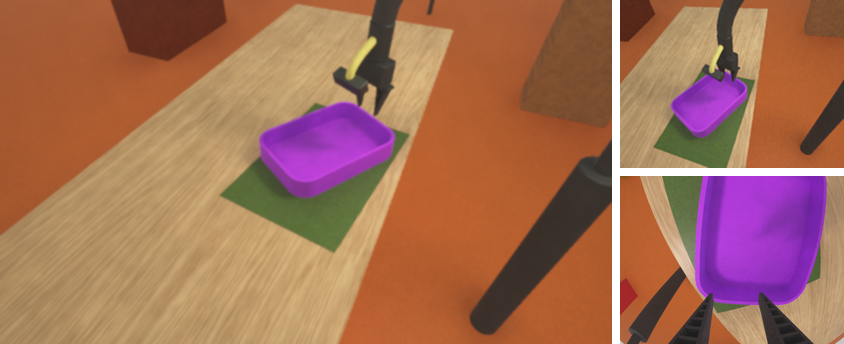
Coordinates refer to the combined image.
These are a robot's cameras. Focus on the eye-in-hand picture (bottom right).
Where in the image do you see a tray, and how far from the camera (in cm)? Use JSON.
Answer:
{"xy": [758, 234], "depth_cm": 18.0}

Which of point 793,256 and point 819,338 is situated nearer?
point 793,256

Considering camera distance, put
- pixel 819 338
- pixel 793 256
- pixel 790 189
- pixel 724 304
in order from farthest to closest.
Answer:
pixel 819 338 > pixel 724 304 > pixel 793 256 > pixel 790 189

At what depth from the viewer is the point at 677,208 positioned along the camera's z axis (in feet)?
0.539

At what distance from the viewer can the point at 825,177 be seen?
10.7 centimetres

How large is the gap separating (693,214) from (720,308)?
194 millimetres

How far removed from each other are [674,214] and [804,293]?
1.030 feet

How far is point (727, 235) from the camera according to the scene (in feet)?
0.590

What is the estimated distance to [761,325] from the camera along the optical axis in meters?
0.259

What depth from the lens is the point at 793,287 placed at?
0.634ft

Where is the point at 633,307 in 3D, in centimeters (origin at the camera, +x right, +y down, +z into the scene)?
(-141.4, 67.4, 113.0)

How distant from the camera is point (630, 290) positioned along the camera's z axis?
3.194ft

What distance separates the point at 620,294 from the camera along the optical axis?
812 mm

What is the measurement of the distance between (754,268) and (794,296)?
9.0cm

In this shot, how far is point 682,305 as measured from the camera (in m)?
1.081

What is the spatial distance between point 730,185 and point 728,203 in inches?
1.20

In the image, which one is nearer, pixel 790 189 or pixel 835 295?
pixel 790 189

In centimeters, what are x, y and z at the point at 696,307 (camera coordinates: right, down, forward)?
(-36.5, 49.5, 109.2)
